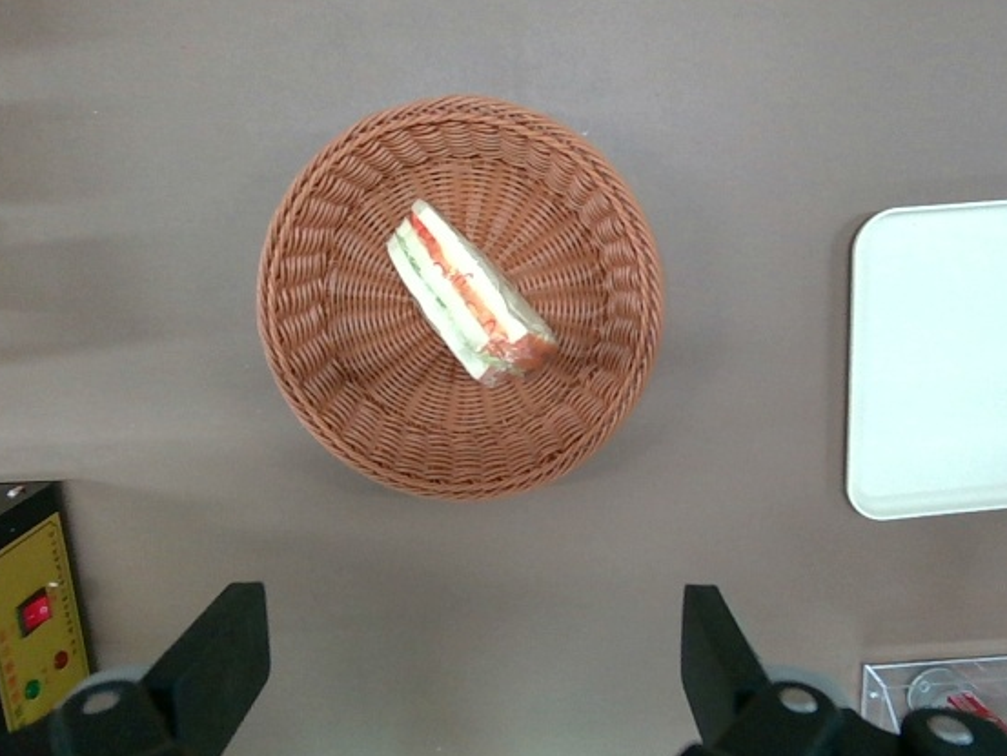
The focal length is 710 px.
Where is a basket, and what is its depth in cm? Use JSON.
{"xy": [368, 376], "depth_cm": 56.2}
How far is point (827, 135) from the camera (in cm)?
54.5
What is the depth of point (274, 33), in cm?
51.5
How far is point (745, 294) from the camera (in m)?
0.571
